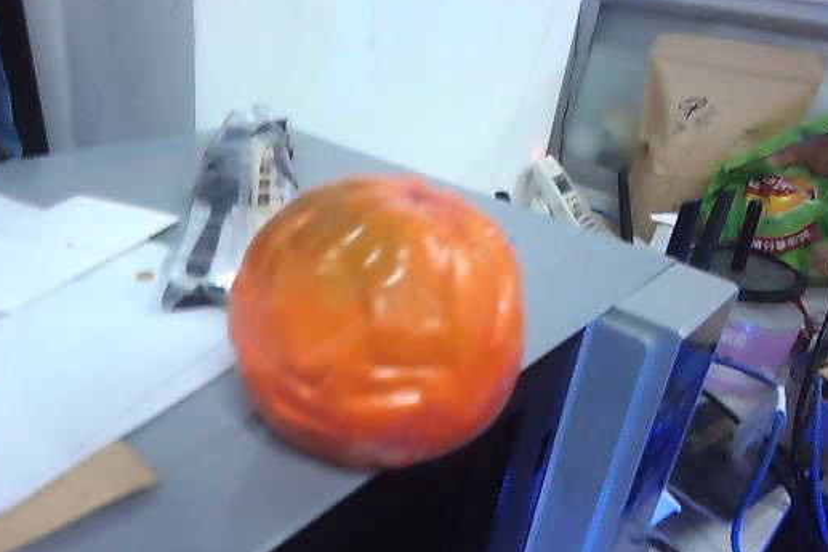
In this shot, the vertical image direction of the wrapped packet near (x=225, y=205) with respect to the orange near (x=375, y=317) is up.
Pushing the orange near (x=375, y=317) to the wrapped packet near (x=225, y=205) moves it, in depth from the camera, farther
With the camera unmoved, the horizontal direction the wrapped packet near (x=225, y=205) must move in to be centred is right.
Since the orange near (x=375, y=317) won't move, the wrapped packet near (x=225, y=205) must go to the right in the image to meet it.
